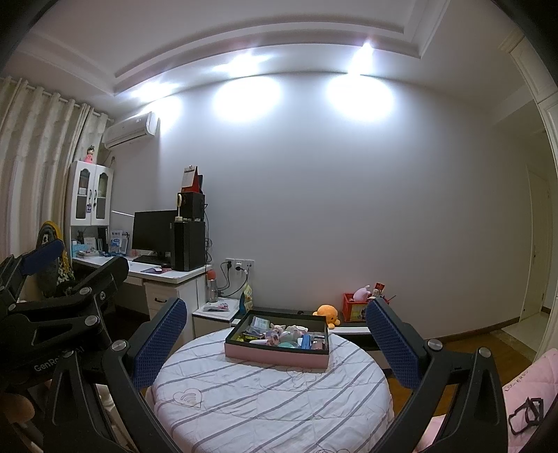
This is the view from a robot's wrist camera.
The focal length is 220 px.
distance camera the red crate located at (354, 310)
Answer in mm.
~1387mm
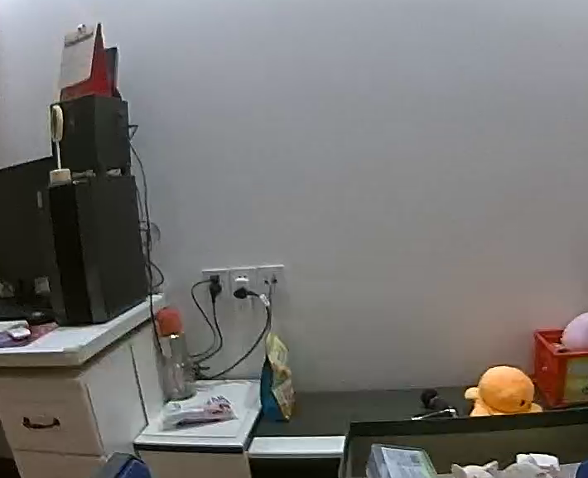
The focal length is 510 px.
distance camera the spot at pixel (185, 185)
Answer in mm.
~1481mm
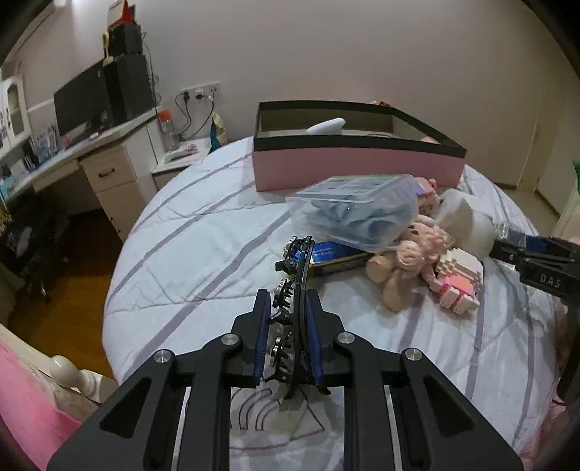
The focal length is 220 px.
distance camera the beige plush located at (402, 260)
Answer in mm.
~111mm
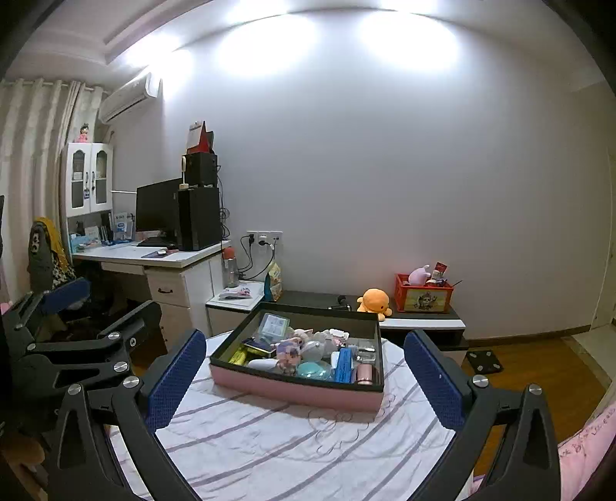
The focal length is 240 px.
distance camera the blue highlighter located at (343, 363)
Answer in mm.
~368mm
